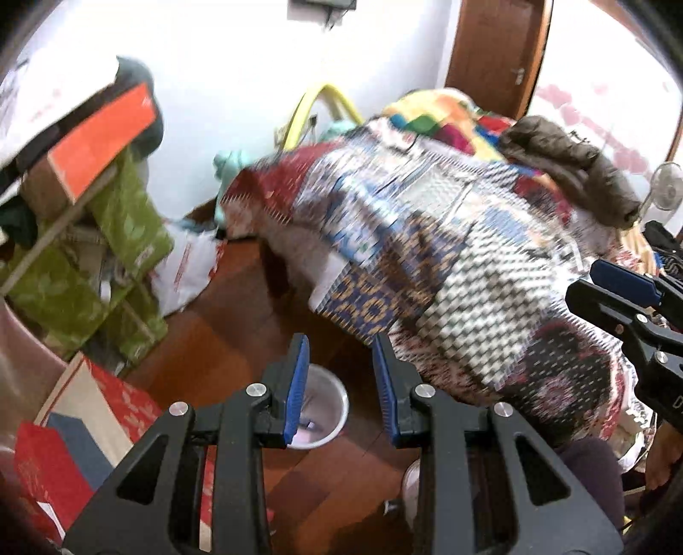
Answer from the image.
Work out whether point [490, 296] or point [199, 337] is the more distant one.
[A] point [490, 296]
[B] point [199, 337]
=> B
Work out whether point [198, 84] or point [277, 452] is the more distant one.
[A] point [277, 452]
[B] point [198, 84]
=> B
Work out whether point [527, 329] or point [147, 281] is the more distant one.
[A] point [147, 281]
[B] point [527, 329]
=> A
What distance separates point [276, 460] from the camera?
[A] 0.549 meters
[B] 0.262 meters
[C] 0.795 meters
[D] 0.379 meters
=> A
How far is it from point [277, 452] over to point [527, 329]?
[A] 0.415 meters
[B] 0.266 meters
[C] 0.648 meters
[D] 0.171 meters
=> C
